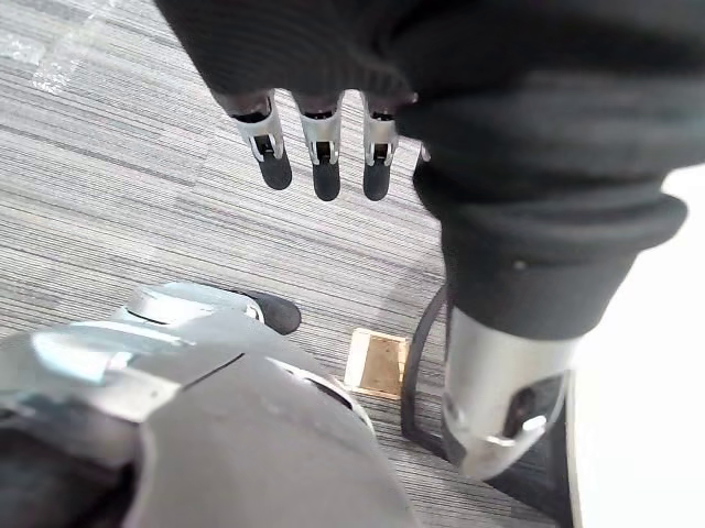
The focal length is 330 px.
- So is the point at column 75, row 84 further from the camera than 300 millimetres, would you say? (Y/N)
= Y.
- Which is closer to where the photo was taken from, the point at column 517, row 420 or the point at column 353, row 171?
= point at column 517, row 420
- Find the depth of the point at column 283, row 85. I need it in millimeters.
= 80
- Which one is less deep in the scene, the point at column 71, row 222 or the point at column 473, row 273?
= point at column 473, row 273
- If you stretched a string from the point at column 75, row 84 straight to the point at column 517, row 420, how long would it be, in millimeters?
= 818
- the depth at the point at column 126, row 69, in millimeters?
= 601
